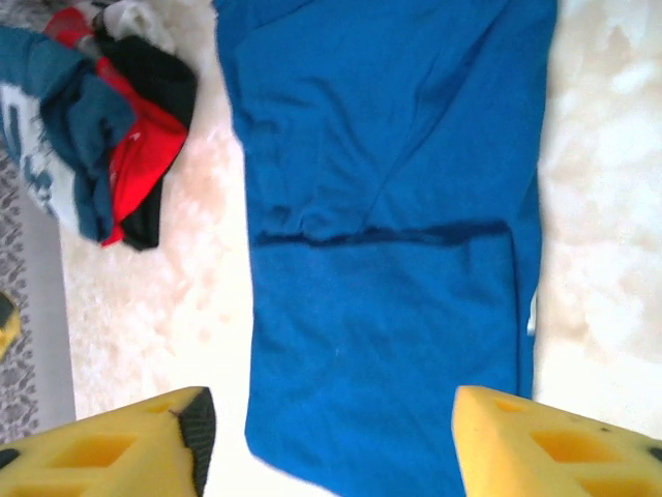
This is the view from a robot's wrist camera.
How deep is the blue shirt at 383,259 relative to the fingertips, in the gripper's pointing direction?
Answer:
7.1 in
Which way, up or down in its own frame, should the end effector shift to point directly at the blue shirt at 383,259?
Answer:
Down
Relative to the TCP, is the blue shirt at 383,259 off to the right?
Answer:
Yep
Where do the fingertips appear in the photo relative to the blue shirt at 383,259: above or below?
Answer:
Below
